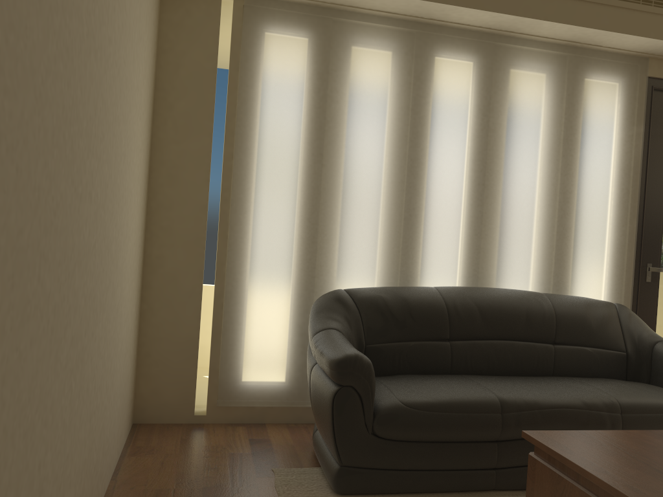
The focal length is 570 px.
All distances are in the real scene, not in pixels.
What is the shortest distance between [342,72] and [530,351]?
80.5 inches

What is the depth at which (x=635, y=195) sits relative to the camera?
404 centimetres

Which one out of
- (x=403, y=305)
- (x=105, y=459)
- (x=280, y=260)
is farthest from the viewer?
(x=280, y=260)

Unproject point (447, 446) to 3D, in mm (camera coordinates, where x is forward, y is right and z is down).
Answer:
(2673, 541, 921)

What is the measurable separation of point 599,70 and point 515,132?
30.5 inches

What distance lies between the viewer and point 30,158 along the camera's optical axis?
3.77 feet

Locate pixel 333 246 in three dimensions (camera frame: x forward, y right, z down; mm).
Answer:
(3588, 10, -10)

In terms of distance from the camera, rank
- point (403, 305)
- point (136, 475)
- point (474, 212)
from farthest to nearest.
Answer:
point (474, 212) > point (403, 305) > point (136, 475)

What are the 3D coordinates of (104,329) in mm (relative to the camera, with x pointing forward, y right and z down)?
(2167, -856, 307)

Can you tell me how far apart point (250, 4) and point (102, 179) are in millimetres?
1975

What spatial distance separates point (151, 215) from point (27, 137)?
2298 mm

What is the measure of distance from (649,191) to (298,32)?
271cm

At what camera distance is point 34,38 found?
1.13 meters

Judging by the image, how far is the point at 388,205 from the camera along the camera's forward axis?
3.66 metres

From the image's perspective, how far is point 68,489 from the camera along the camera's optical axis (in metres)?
1.72

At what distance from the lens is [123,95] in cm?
224

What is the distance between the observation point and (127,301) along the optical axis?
9.07 ft

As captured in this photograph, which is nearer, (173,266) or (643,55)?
(173,266)

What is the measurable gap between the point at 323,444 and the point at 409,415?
521 millimetres

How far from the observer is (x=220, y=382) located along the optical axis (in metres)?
3.46

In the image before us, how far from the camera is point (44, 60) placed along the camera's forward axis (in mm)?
1197

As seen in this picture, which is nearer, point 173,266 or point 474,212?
point 173,266

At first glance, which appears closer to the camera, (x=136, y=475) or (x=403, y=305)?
(x=136, y=475)
